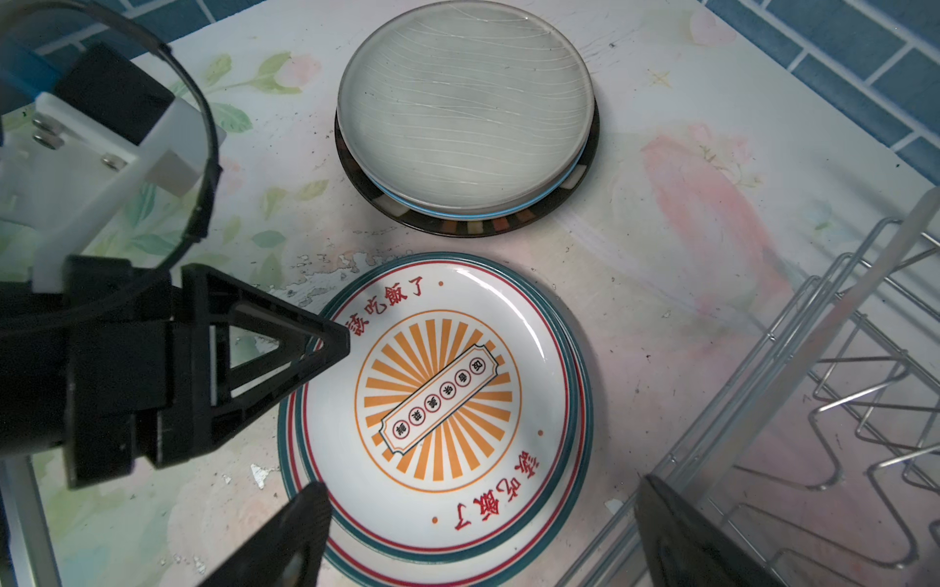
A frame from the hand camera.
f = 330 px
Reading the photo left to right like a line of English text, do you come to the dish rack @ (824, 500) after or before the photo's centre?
after
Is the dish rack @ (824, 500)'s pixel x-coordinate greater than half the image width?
yes
